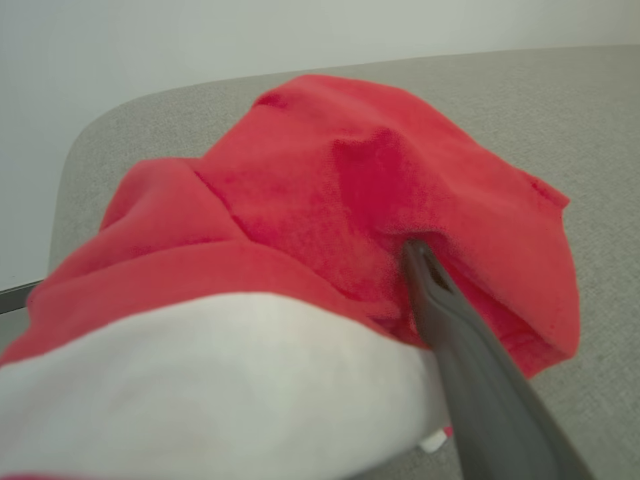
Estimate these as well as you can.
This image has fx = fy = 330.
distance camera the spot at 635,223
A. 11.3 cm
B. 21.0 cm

B.

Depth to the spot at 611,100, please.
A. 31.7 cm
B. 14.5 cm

A.

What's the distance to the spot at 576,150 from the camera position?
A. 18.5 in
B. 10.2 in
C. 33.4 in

B.

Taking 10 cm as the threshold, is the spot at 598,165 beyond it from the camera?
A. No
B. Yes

B.

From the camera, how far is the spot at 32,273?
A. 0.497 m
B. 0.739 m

A.

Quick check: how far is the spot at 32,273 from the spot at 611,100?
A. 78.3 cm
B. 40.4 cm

A.

